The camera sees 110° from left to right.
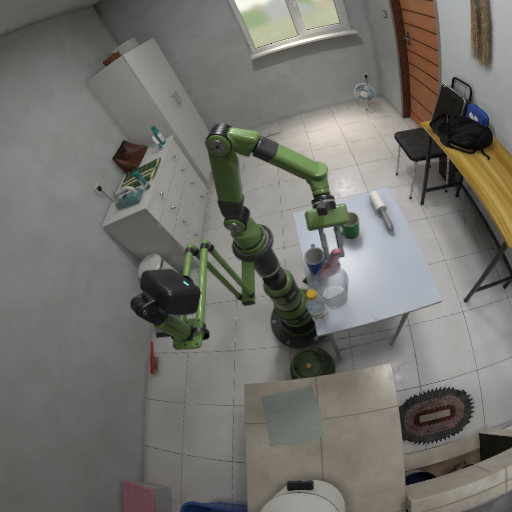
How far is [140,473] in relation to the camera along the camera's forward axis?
1.418 metres

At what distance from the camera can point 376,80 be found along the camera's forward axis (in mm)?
2708

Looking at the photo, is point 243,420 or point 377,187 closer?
point 243,420

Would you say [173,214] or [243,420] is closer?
[243,420]

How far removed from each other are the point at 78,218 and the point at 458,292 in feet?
8.872

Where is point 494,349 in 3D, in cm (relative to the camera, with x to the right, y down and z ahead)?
(150.0, 58.8, 112.1)

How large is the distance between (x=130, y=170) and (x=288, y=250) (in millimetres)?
1582

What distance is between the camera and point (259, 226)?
3.349ft

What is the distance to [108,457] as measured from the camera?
1245 millimetres

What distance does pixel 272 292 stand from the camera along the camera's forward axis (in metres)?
1.272

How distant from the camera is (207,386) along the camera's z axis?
1.722 metres

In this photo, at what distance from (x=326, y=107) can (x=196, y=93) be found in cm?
172.4

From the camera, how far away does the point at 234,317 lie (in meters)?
1.956

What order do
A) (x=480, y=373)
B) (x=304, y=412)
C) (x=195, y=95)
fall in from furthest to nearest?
(x=195, y=95)
(x=480, y=373)
(x=304, y=412)

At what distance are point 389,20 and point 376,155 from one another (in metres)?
1.494

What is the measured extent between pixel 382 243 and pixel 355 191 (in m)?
1.313

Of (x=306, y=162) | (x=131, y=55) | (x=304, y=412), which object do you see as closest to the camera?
(x=306, y=162)

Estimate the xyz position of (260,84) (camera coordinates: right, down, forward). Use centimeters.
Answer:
(5.6, -214.6, 285.2)

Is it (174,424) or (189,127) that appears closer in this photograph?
(174,424)

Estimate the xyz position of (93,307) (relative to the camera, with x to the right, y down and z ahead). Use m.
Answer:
(-1.140, 0.361, 1.603)

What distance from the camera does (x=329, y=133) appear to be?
276.6 cm

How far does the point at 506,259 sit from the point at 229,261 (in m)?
2.168

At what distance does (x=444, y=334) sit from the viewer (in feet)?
4.357
